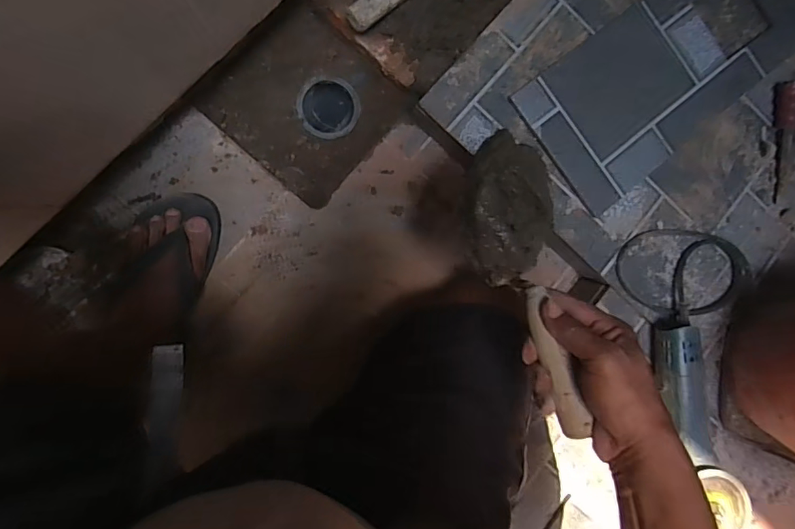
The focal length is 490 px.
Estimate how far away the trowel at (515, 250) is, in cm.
45.2
